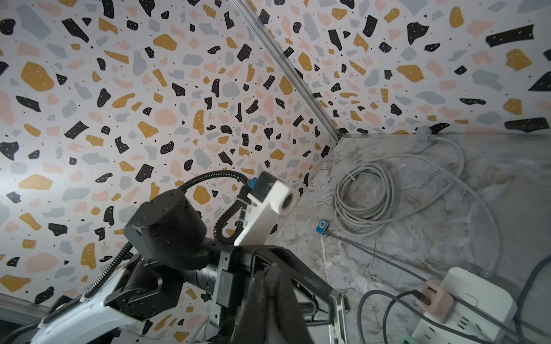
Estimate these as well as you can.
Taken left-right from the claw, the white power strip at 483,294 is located 31.8 cm right.
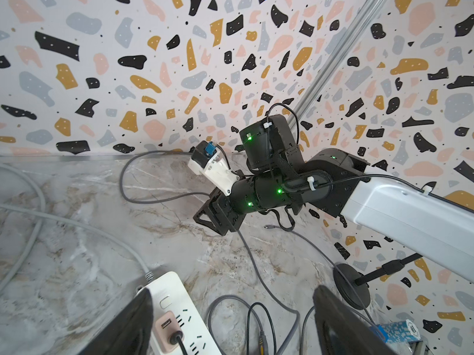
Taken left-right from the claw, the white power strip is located 10.2 cm left.
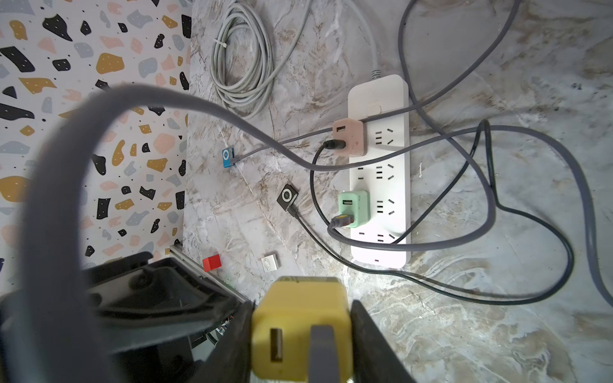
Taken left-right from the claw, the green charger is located 6.1 cm right.
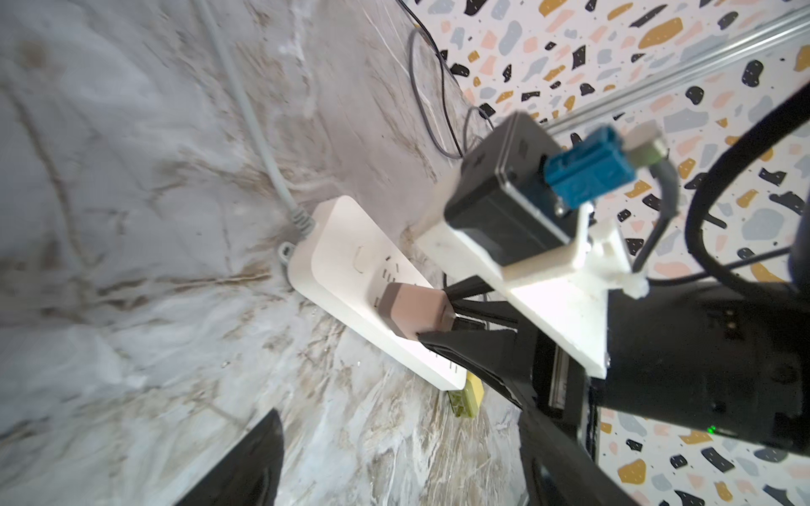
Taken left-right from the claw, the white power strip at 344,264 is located 3.9 cm left.
